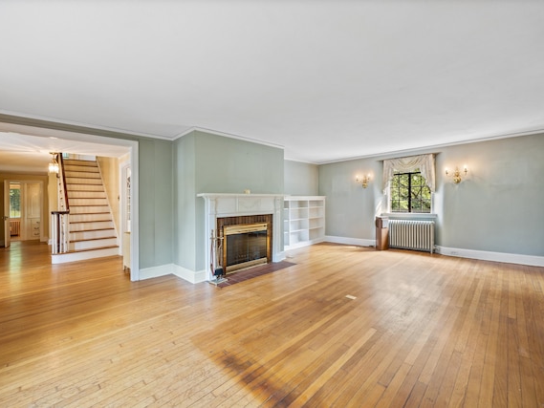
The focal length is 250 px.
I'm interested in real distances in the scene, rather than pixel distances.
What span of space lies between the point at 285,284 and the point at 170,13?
3.64m

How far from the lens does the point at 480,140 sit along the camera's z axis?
5506 mm

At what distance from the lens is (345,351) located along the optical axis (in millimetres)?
2254

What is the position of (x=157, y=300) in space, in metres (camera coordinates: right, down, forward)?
(-1.60, 1.35, 3.42)

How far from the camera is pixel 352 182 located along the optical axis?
7.71 m

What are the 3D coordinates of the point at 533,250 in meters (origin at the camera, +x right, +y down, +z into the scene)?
(5.23, 0.94, 5.01)

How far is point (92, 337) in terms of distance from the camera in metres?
2.50

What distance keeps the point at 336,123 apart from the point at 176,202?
126 inches

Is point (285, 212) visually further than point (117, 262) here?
Yes

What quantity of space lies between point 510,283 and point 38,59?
6673mm

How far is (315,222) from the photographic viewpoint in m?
8.12

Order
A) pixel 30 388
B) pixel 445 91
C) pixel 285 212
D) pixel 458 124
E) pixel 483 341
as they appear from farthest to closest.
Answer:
pixel 285 212, pixel 458 124, pixel 445 91, pixel 483 341, pixel 30 388

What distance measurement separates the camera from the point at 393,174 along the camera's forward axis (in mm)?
7021

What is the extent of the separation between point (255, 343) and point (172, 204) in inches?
127

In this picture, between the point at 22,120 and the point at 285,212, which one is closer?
the point at 22,120

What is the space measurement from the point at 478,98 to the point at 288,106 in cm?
240

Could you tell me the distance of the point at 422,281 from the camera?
415cm

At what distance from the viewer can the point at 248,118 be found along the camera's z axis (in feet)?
12.4

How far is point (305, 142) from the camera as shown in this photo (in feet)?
17.9

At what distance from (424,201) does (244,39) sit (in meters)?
6.44

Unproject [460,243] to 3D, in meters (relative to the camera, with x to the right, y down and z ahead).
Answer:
(4.42, 0.92, 5.85)

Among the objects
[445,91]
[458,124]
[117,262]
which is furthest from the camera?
[117,262]

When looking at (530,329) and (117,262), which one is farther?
(117,262)
